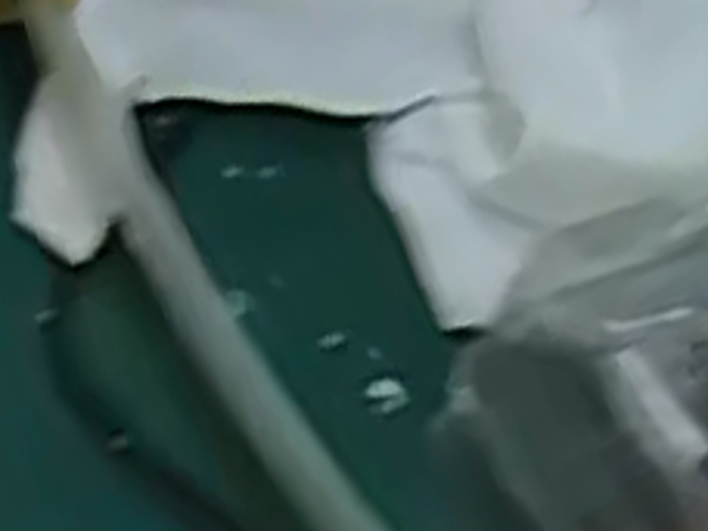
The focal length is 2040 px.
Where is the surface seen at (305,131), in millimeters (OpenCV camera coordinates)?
(-8, -21, 330)

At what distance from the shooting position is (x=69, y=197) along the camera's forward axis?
0.993 ft

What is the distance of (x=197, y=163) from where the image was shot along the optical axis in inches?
12.84

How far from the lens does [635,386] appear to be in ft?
0.892

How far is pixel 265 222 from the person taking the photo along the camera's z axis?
12.61 inches

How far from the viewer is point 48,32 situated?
0.311 metres

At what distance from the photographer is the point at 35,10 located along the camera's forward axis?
1.022 ft

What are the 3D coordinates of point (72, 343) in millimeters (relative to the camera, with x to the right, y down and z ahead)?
(-40, 11, 293)

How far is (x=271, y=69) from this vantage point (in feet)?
1.091

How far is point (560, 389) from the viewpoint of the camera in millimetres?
285

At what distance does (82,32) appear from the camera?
0.310 meters

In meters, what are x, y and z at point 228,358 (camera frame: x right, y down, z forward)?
(-0.018, 0.013, 0.290)
